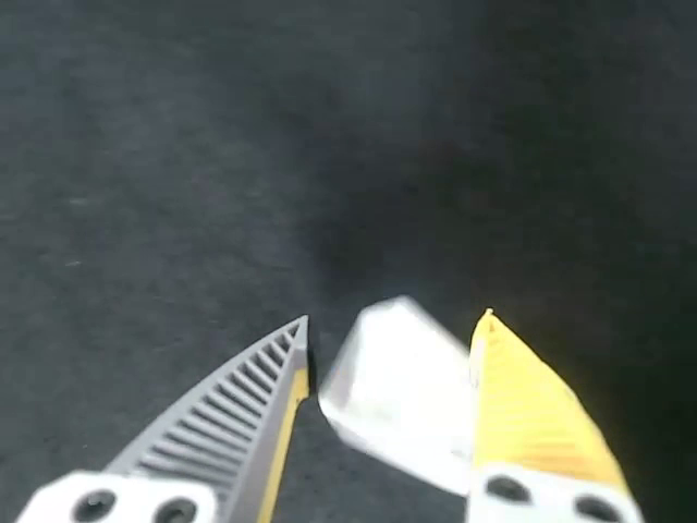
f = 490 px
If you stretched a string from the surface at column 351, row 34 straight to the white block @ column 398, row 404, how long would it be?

108 mm

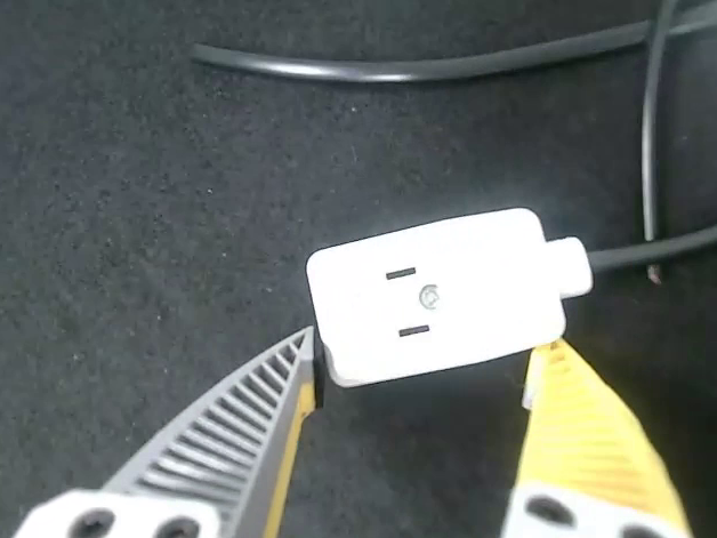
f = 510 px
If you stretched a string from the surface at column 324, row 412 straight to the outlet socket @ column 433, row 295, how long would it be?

65 mm

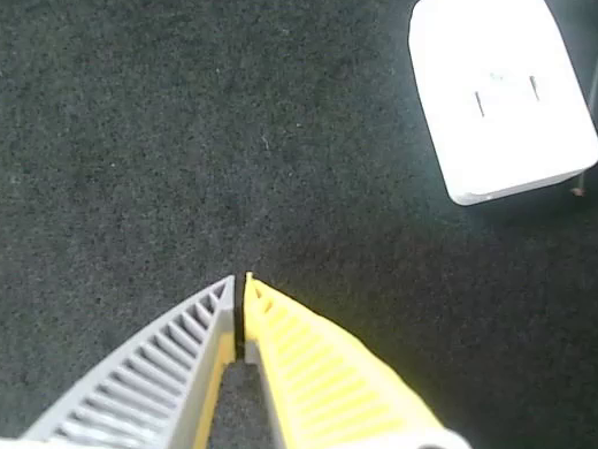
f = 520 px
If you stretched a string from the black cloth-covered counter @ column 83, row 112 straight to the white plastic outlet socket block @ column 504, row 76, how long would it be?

114 mm

